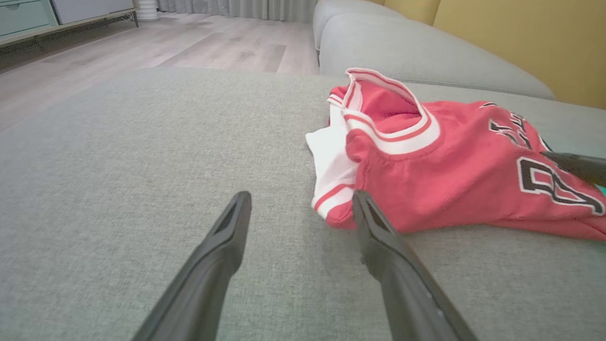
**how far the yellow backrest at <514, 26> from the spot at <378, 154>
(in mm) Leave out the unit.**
1087

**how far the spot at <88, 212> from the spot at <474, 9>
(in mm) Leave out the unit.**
1464

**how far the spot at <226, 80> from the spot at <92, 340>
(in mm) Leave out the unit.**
339

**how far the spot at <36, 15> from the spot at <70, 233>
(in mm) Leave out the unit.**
2188

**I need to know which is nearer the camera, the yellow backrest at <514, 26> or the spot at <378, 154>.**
spot at <378, 154>

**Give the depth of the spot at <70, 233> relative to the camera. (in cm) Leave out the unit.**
15.8

